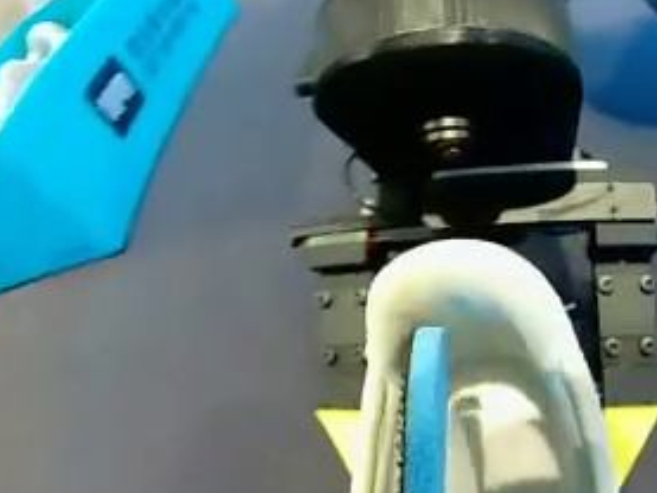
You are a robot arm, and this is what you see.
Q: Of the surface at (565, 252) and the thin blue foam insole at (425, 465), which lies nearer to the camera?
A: The thin blue foam insole at (425, 465) sits closer.
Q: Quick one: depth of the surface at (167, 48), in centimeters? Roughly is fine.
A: Maybe 43 centimeters.
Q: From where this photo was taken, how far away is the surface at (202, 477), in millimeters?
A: I'd estimate 234 millimeters.
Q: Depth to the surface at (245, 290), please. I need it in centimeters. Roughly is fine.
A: Around 29 centimeters.
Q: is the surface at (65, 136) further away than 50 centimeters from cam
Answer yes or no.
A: no
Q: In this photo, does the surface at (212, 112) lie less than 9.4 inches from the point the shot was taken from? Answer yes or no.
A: no
